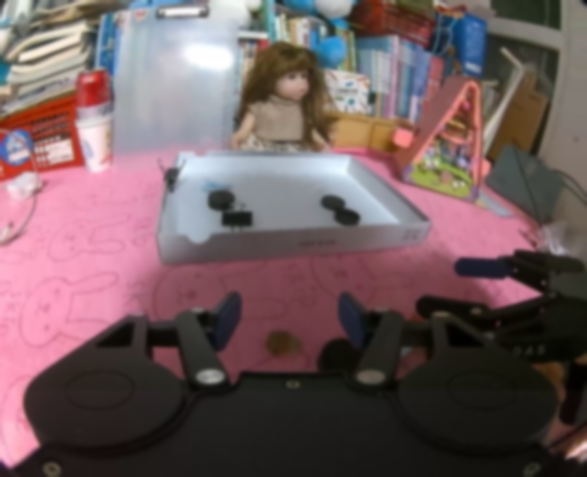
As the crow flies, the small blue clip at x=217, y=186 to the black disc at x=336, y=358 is 278 mm.
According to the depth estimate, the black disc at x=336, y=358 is 170 mm from the camera.
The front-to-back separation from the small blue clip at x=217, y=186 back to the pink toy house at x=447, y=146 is 100 mm.
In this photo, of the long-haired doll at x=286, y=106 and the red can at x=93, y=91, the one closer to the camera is the red can.
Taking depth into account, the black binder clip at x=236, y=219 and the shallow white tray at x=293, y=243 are 75 mm apart.
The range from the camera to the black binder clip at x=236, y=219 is 294 mm.
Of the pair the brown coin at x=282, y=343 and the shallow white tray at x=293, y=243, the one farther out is the shallow white tray.
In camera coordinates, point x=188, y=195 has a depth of 339 mm.
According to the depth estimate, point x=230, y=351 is 175 mm from the camera.
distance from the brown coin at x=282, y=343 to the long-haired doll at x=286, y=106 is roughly 413 mm
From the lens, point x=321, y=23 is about 505 mm away.
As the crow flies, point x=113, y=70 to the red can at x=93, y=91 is 80 mm.
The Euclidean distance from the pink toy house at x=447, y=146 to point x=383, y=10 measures 396 mm.
